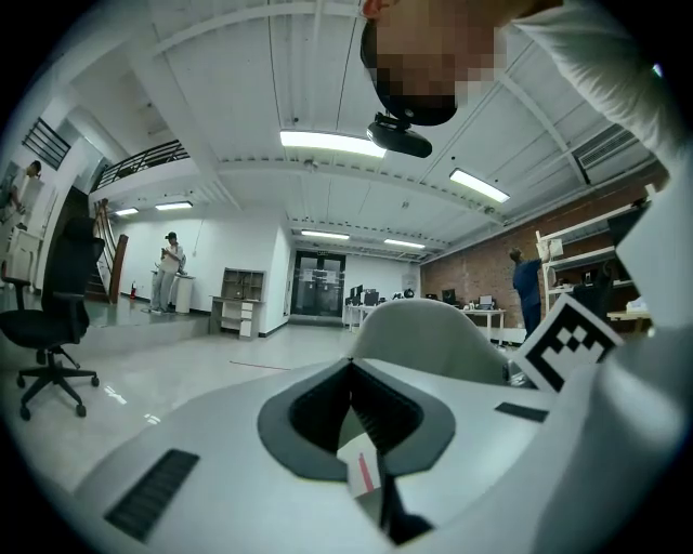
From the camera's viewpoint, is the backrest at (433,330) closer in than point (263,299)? Yes.
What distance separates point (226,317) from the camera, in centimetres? Close to 275.6 cm.
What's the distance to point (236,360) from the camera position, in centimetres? It's about 168.7 cm away.
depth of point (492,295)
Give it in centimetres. About 316.8 cm.
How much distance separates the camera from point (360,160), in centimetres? It's roughly 218.1 cm from the lens.
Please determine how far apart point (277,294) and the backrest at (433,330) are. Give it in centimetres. Around 386.7 cm.
